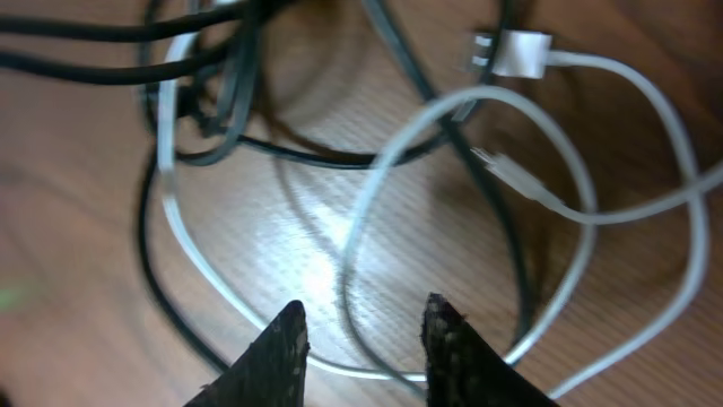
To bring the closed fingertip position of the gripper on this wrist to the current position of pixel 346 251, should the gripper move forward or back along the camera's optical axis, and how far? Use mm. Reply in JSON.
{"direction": "forward", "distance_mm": 62}

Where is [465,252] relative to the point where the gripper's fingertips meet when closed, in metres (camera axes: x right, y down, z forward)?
(0.042, -0.015, 0.048)

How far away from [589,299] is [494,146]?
0.217 ft

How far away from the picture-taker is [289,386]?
0.259 ft

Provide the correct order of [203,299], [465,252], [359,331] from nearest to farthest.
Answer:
[465,252]
[359,331]
[203,299]

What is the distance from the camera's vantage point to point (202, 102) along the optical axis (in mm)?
155

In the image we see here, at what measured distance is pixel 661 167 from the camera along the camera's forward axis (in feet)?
0.39

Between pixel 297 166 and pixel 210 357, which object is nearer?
pixel 297 166

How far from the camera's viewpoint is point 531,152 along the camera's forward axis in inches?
5.03

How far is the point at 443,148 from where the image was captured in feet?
0.45

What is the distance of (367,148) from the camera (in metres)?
0.14

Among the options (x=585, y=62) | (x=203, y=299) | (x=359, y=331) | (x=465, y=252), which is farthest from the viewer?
(x=203, y=299)

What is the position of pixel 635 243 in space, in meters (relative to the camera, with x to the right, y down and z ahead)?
(0.095, 0.014, 0.125)

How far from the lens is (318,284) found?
0.542 ft

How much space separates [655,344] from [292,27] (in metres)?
0.18

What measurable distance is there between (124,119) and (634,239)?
0.22 meters

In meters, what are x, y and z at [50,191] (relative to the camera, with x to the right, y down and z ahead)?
(-0.172, -0.006, 0.203)

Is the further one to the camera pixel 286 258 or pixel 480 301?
pixel 286 258

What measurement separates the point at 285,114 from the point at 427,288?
93mm

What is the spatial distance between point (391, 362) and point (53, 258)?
0.673 ft

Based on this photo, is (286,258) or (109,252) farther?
(109,252)

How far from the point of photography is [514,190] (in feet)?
0.43

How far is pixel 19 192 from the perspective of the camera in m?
0.21

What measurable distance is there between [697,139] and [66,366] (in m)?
0.34

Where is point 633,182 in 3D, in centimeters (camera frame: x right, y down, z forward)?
(9.2, -0.6, 12.1)

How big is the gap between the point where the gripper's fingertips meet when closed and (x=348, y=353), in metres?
0.08

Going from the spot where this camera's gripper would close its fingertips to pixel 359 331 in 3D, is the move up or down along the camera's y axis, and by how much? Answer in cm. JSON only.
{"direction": "down", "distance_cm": 2.4}
